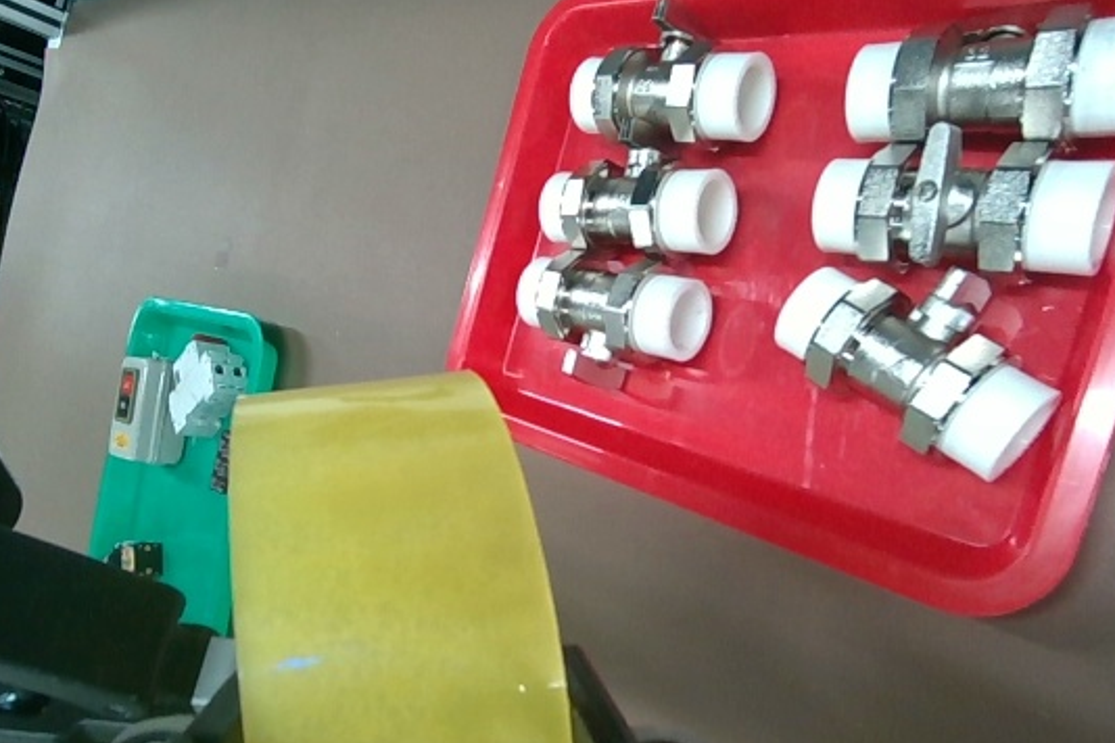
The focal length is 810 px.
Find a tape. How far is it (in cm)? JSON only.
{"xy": [406, 712], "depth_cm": 12.9}
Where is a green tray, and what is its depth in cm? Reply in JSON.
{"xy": [147, 499], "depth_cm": 81.9}
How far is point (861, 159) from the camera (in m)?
0.34
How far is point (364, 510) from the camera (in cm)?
14.0
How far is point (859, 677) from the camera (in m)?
0.34
